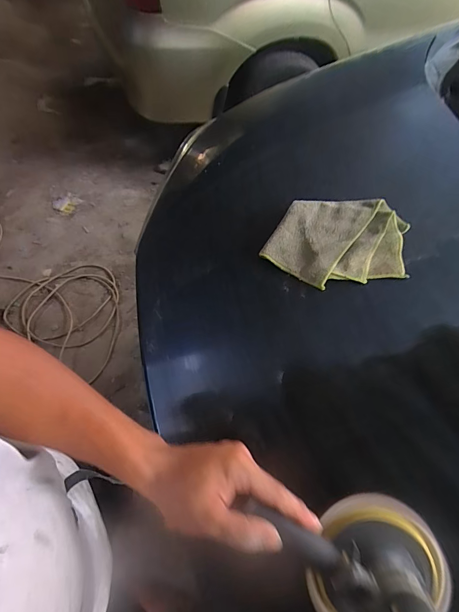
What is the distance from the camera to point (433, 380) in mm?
478

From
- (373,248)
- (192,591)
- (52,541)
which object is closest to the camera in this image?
(52,541)

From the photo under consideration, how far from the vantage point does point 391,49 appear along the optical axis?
32.63 inches

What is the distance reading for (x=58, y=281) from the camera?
1.673 metres

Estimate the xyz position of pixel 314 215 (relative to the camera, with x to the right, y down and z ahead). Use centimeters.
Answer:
(14.1, -14.9, 60.5)

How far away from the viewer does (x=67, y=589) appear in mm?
297

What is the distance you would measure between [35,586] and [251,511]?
0.180 m

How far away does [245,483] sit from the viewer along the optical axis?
314mm

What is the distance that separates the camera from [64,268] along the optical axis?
1755 mm

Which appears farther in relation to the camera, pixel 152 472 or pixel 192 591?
pixel 192 591

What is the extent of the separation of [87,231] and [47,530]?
69.54 inches

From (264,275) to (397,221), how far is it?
22.4cm

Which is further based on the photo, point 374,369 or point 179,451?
point 374,369

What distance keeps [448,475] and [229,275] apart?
16.79 inches

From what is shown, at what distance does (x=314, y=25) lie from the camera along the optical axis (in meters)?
1.543

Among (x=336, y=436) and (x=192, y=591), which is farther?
(x=192, y=591)

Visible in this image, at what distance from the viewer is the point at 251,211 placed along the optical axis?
67.9 cm

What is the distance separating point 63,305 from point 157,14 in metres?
1.199

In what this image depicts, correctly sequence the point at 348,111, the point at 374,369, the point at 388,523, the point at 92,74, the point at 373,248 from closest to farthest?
the point at 388,523
the point at 374,369
the point at 373,248
the point at 348,111
the point at 92,74

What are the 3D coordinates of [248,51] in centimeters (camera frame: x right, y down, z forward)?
(7.6, -100.4, 147.4)

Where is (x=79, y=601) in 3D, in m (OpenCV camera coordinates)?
(-0.140, 0.277, 0.316)

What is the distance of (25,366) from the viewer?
1.122ft

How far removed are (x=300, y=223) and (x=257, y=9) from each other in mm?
1078
